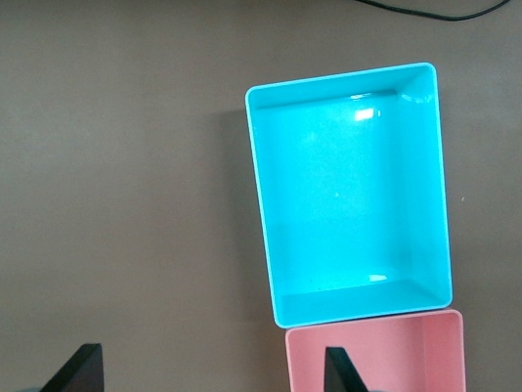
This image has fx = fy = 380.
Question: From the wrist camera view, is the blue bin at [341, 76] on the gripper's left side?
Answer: no

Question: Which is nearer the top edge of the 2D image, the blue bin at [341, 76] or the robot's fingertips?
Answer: the blue bin at [341, 76]

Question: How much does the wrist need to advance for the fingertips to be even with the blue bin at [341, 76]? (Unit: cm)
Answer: 33.1 cm

